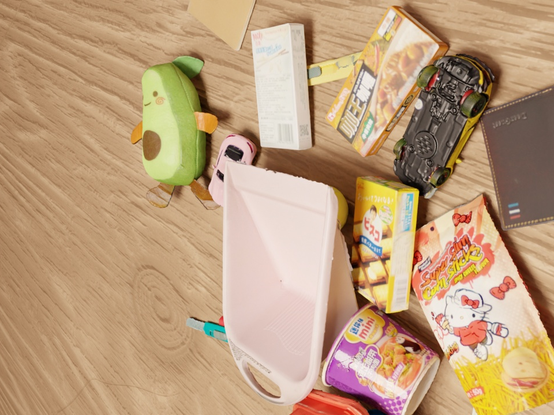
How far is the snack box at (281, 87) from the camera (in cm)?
69.9
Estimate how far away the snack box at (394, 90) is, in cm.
59.7
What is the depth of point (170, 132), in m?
0.81
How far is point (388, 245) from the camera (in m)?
0.59
